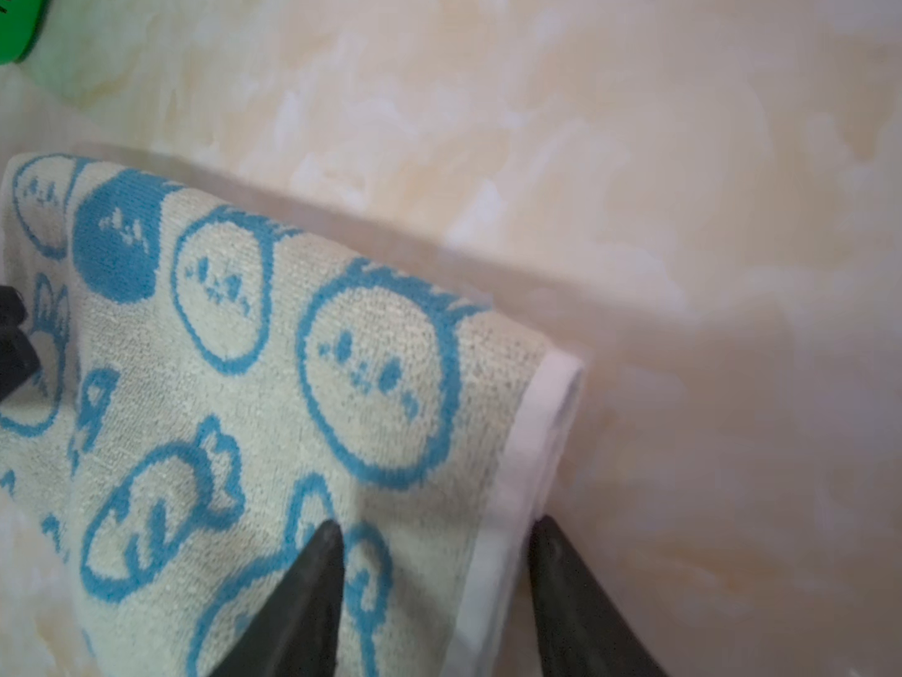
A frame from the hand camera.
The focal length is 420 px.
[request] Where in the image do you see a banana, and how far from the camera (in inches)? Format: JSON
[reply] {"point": null, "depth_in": null}
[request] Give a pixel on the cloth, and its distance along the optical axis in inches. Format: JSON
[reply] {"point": [294, 397], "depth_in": 4.3}
